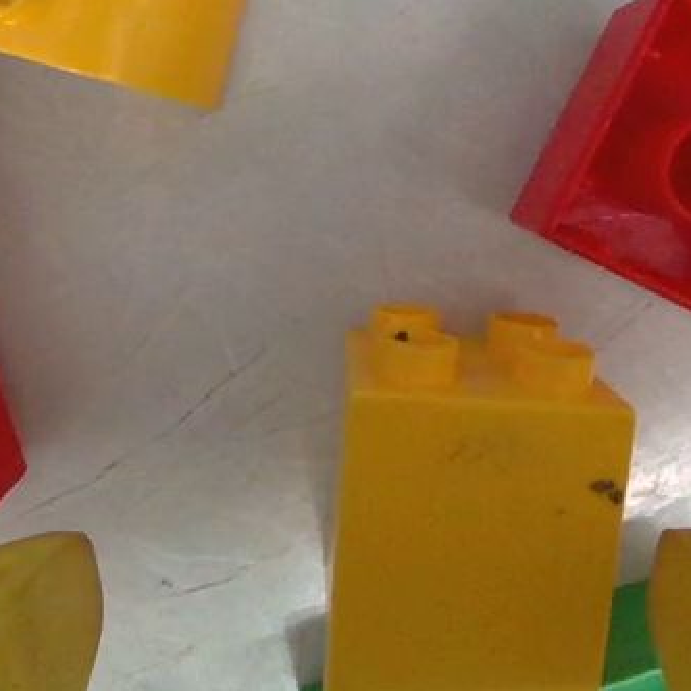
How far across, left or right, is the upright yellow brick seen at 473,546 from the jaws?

right by 1.1 centimeters

